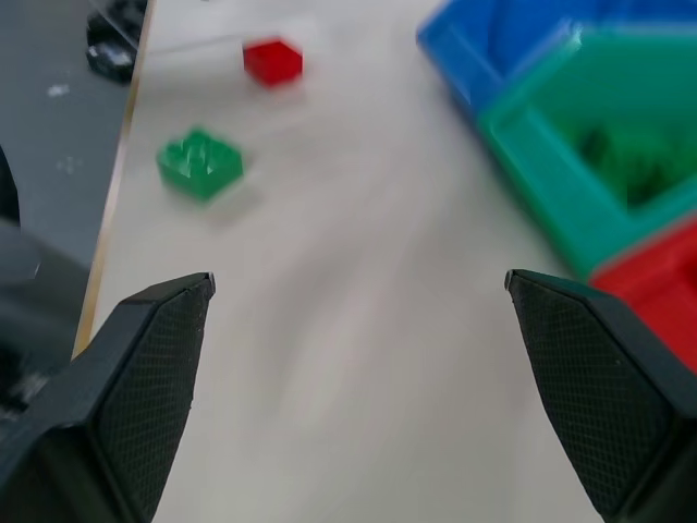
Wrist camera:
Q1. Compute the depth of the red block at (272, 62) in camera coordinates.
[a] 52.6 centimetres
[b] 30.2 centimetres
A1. b

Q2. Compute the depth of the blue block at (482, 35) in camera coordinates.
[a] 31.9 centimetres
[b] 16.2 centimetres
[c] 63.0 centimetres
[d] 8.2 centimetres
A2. a

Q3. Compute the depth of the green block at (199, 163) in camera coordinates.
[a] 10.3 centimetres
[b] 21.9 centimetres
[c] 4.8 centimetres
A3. b

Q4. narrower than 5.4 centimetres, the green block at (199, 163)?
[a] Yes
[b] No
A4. a

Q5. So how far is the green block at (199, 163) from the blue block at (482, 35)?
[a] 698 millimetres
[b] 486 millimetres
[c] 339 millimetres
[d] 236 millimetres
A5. d

